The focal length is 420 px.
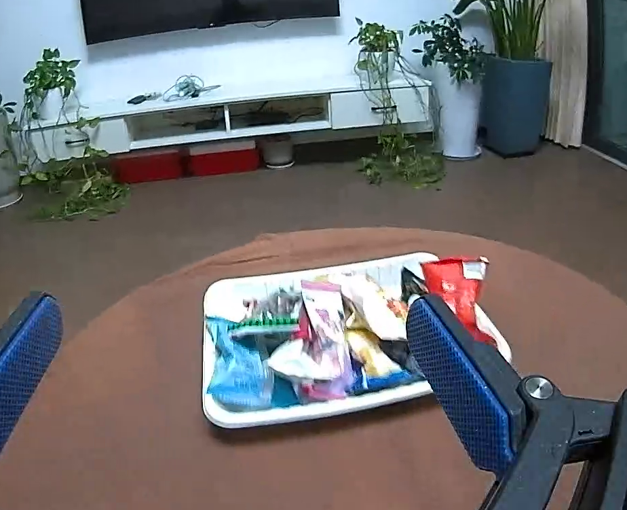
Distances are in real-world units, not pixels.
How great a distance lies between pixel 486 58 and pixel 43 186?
2.666 m

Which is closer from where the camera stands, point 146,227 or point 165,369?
point 165,369

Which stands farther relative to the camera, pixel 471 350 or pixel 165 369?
pixel 165 369

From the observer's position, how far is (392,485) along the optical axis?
31.8cm

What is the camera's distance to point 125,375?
16.40 inches

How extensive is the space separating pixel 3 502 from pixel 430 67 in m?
2.417

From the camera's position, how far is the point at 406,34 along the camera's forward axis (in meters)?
2.094

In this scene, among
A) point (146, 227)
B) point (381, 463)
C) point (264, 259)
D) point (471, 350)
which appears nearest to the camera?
point (471, 350)

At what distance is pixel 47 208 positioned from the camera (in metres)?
1.899

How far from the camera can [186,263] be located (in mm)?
1532

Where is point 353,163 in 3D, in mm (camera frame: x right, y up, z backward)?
(227, 500, -2298)

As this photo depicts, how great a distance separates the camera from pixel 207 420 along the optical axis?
1.238 feet

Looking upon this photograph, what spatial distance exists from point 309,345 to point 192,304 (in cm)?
19.5

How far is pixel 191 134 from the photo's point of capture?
2.065 metres

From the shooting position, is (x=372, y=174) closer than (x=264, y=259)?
No

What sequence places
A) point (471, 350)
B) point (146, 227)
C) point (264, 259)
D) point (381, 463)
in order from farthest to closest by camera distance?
point (146, 227) > point (264, 259) > point (381, 463) > point (471, 350)

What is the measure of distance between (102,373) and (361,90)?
74.65 inches

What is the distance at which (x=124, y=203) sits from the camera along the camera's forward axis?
1.990 meters

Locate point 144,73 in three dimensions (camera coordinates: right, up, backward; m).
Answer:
(-0.905, 0.979, -1.993)

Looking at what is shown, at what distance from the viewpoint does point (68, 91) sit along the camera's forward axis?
1812mm

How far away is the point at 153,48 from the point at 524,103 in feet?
6.913

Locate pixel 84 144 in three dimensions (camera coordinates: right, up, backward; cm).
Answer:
(-117.4, 54.6, -188.3)

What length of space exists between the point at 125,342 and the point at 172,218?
57.47 inches
